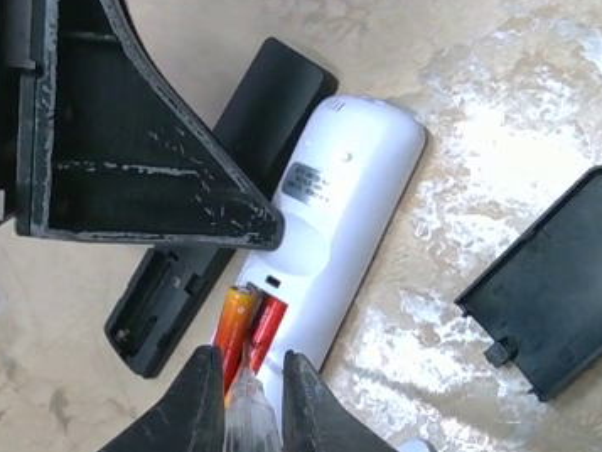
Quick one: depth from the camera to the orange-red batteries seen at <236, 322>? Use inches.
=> Depth: 8.7 inches.
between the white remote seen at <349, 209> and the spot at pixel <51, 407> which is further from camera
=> It would be the spot at pixel <51, 407>.
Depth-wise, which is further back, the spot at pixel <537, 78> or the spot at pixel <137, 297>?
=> The spot at pixel <137, 297>.
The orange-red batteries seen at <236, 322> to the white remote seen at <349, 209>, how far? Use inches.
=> Around 2.1 inches.
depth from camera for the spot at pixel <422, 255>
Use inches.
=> About 8.6 inches from the camera.
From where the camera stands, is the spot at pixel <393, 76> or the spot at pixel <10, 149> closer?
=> The closer one is the spot at pixel <10, 149>.
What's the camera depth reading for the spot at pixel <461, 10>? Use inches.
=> Approximately 9.1 inches.
